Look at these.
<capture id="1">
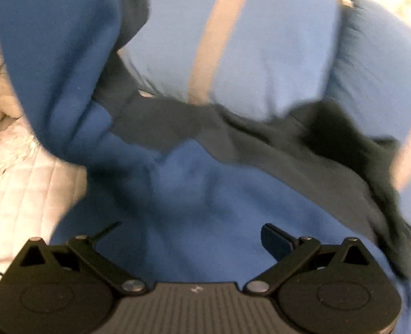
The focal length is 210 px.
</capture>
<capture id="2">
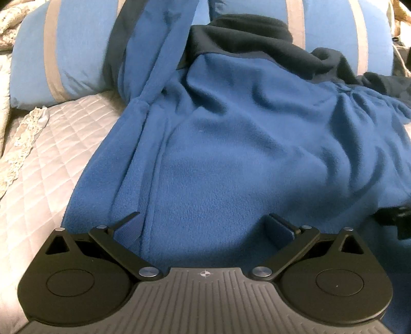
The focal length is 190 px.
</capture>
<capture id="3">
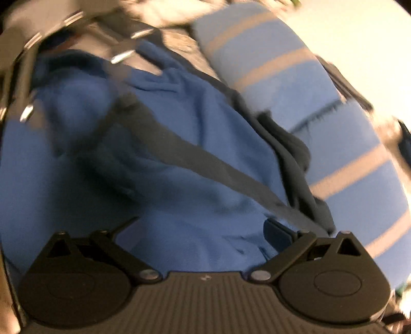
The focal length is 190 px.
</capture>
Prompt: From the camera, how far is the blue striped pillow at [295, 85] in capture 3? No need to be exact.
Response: about 49 cm

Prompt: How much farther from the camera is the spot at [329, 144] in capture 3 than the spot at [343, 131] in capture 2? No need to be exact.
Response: 21 cm

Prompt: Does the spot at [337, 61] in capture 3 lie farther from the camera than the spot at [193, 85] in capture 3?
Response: yep

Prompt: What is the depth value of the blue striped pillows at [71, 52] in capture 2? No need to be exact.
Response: about 26 cm

